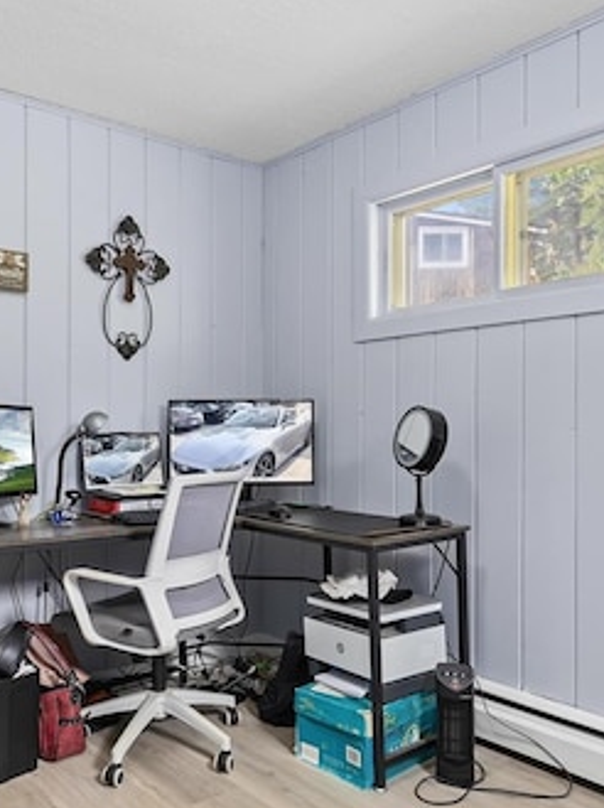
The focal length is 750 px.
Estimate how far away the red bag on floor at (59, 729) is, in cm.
252.5
